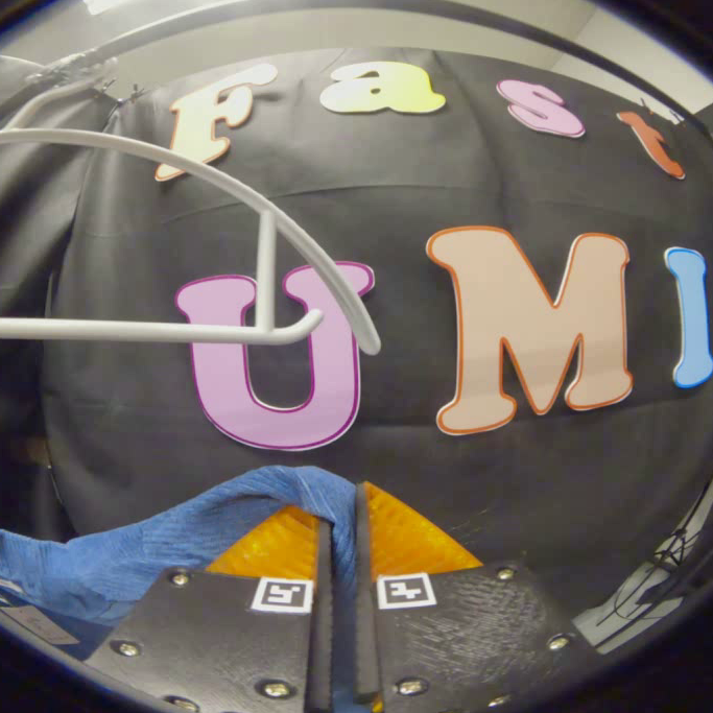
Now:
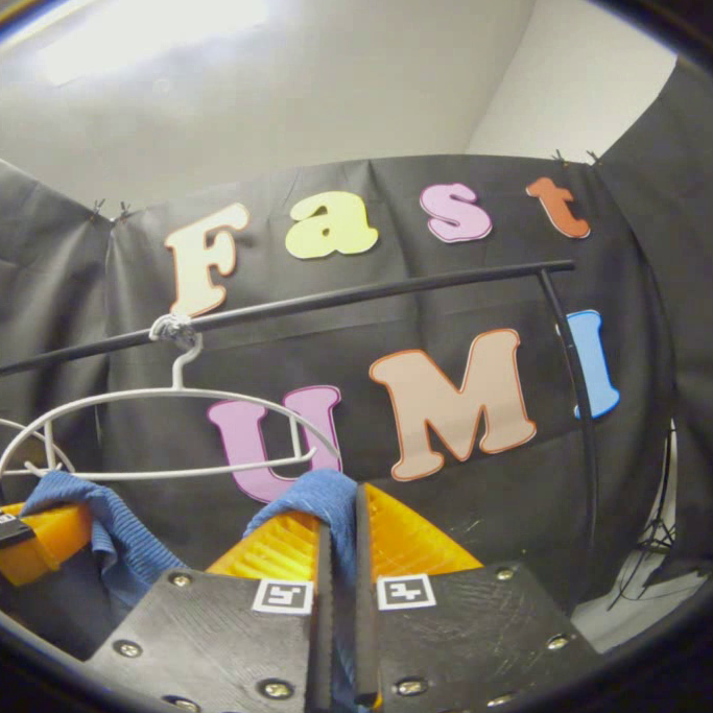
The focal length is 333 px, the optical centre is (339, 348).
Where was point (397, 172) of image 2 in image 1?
[467, 64]
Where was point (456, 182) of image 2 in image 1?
[539, 84]
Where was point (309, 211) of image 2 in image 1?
[355, 74]
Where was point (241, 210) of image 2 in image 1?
[268, 68]
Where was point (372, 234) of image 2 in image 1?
[437, 99]
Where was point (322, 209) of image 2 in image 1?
[372, 73]
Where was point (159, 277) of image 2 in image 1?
[155, 140]
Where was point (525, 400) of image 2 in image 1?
[628, 341]
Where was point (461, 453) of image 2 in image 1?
[541, 403]
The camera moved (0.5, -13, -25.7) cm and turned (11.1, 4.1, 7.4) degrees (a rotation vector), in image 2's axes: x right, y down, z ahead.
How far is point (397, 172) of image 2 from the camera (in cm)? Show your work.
In image 1: (467, 64)
Lens distortion: too large to triangulate
Depth ≈ 89.3 cm
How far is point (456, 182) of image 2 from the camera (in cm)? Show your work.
In image 1: (539, 84)
Lens distortion: too large to triangulate
Depth ≈ 86.3 cm
